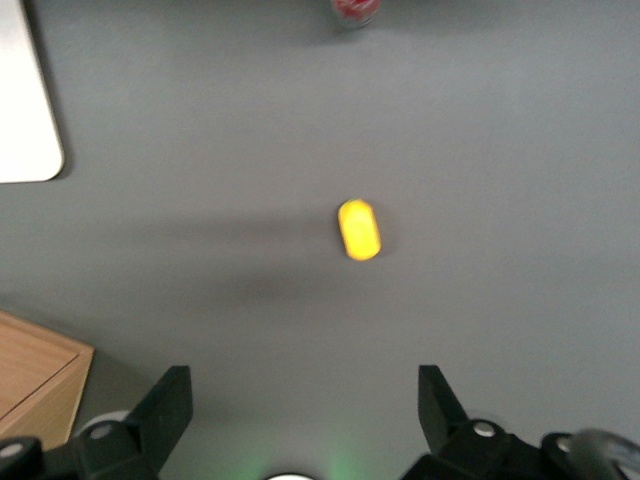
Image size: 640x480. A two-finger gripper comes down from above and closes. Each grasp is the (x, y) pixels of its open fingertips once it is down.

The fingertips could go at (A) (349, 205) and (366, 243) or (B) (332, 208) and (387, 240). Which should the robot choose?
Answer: B

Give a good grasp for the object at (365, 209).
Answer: [[335, 232], [381, 220]]

